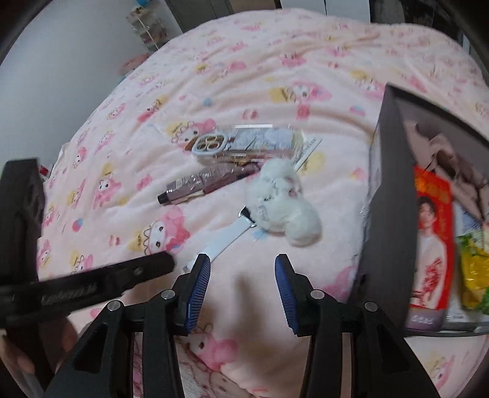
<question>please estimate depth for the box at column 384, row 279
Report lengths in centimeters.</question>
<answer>9.0</answer>
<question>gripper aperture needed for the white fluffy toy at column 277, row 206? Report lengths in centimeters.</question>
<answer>5.4</answer>
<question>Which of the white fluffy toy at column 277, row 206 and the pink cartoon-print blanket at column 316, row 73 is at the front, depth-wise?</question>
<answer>white fluffy toy</answer>
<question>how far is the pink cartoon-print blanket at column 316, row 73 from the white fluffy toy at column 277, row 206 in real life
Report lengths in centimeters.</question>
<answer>31.7</answer>
